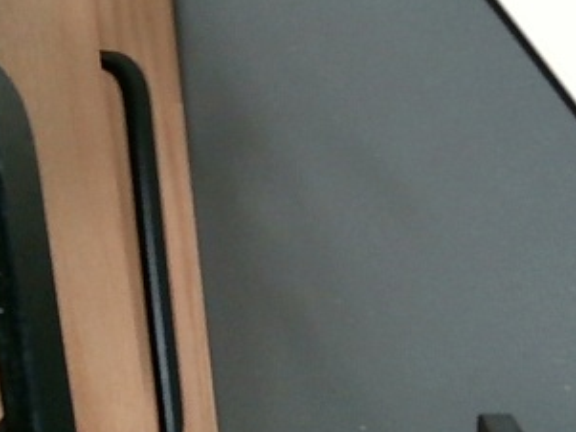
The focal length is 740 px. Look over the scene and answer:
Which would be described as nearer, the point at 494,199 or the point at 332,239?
the point at 494,199

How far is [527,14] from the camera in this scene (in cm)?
35.7

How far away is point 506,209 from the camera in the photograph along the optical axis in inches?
15.09

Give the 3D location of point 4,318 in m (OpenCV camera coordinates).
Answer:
(-0.047, 0.017, 0.123)

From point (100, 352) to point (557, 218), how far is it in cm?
25.2

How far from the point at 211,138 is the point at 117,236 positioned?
17.8 centimetres

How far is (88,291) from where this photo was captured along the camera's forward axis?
0.727 ft

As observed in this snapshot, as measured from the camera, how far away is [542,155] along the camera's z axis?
0.37m

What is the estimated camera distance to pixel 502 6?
36.1cm

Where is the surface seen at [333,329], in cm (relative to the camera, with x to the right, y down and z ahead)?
(2.6, 6.4, 42.0)

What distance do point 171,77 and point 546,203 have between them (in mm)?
207

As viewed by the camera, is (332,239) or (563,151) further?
(332,239)

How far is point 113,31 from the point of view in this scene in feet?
1.06

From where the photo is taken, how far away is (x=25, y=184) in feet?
0.42

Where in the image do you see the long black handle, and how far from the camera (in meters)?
(12, 291), 0.122 meters

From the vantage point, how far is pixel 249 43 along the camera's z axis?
394 millimetres

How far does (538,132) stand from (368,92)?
0.293 feet

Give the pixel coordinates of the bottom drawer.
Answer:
(108, 4)

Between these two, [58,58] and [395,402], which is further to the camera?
[395,402]
